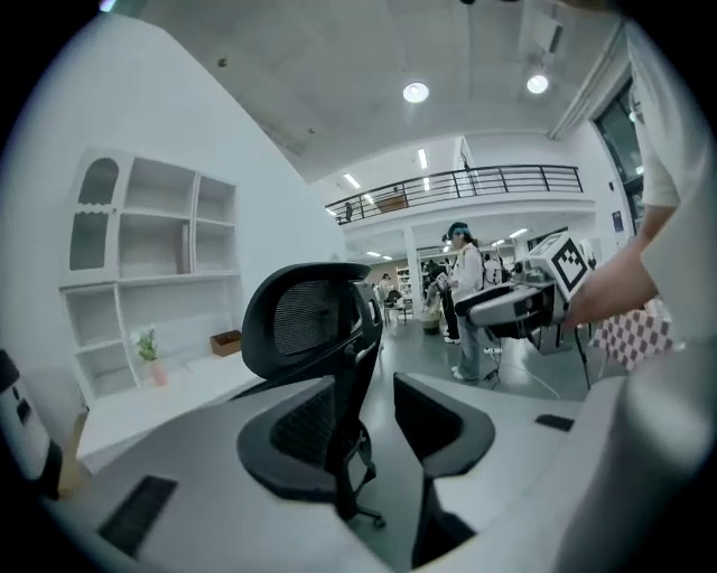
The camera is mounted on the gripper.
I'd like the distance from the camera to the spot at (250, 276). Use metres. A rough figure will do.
1.0m

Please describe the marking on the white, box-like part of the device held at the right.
It bears a black-and-white square marker made up of blocky shapes.

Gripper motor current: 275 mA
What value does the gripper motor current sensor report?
The gripper motor current sensor reports 275 mA.

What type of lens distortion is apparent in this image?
The image shows strong fisheye distortion, with dark, rounded corners.

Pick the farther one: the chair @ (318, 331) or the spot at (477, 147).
the spot at (477, 147)

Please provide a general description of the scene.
The photo shows a large, high-ceilinged indoor space with white walls and a railed upper level. A black mesh office chair stands near a white desk with shelving, on which there is a small plant in a pink vase. Several people are visible farther back, and a person's arm holding a device extends in from the right.

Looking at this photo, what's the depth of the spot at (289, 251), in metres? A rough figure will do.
1.5m

